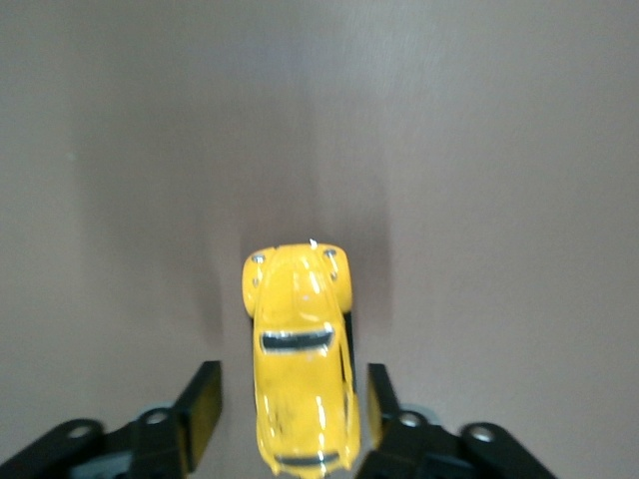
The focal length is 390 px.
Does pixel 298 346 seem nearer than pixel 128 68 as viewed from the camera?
Yes

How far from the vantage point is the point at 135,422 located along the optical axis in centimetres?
11.3

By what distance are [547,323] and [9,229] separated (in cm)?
27.0

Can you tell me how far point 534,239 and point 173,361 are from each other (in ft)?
0.615

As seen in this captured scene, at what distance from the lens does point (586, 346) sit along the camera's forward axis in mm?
188

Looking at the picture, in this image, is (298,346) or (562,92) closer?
(298,346)

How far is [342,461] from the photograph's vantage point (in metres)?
0.145

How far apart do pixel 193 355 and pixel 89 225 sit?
0.271 ft

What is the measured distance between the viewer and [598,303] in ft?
0.614

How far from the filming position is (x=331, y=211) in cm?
18.7

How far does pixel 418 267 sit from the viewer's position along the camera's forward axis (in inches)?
7.39

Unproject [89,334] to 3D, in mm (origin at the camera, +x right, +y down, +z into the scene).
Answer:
(-116, 47, 191)

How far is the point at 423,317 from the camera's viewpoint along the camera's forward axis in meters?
0.189

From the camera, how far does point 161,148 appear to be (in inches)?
7.40

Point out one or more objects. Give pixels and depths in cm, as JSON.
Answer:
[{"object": "car", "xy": [299, 359], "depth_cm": 14.2}]

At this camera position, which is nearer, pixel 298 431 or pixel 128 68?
pixel 298 431

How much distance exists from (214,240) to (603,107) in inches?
7.83

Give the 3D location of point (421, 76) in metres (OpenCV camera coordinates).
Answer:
(0.048, -0.079, 0.185)
